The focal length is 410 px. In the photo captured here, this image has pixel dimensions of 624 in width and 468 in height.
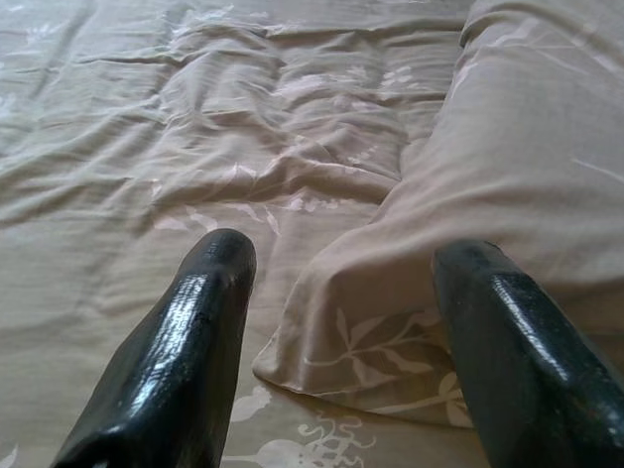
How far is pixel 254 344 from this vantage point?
0.973 feet

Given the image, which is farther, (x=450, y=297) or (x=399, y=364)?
(x=399, y=364)

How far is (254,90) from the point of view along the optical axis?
50.7cm

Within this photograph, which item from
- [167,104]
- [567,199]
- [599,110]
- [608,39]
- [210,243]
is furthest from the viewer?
[167,104]

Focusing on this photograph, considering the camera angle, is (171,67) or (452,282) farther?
(171,67)

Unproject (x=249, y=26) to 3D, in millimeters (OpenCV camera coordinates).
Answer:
(-94, -313, 603)

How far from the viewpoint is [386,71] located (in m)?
0.55

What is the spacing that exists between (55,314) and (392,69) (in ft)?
1.61

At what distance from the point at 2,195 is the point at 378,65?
0.47m

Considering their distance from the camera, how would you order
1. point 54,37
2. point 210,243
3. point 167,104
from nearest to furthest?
1. point 210,243
2. point 167,104
3. point 54,37

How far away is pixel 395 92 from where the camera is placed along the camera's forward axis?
20.63 inches

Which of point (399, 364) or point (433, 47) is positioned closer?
point (399, 364)

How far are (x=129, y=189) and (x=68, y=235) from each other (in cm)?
6.8

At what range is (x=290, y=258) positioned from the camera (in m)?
0.35

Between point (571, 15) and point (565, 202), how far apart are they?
29.3 cm

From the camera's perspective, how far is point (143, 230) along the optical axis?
1.185ft

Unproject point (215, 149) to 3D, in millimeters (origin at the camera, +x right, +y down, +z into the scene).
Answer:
(-103, -91, 431)

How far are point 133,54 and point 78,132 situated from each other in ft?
0.56

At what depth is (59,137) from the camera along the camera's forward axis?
17.16 inches

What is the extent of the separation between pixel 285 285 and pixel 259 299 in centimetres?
2.5

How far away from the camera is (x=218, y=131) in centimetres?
45.1

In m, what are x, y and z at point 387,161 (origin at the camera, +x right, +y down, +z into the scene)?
(0.083, -0.081, 0.446)

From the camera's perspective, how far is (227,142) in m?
0.44
